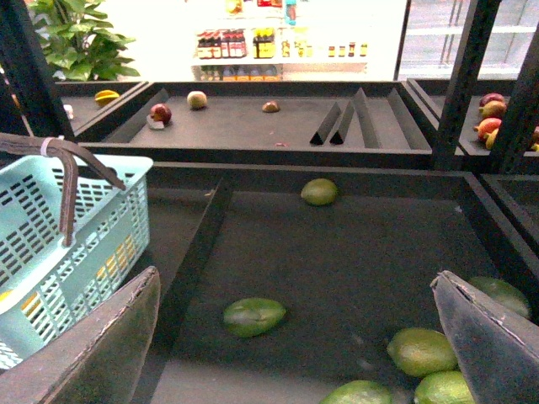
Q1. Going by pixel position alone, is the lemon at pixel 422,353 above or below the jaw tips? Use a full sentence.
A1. In the photo, the lemon at pixel 422,353 is below the jaw tips.

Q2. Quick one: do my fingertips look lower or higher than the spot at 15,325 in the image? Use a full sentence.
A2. The fingertips are higher in the image.

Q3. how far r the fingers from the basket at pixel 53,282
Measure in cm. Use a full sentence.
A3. Measured at the fingertips, my distance to the basket is 42.5 cm.

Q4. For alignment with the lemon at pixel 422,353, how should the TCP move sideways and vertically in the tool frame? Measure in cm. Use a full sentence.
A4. To aim the arm at the lemon at pixel 422,353, jog it 19.0 cm right and 31.2 cm down.

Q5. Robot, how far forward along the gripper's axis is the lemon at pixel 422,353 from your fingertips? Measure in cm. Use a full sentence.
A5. Measured along the approach axis, the fingertips are short of the lemon at pixel 422,353 by 20.4 cm.

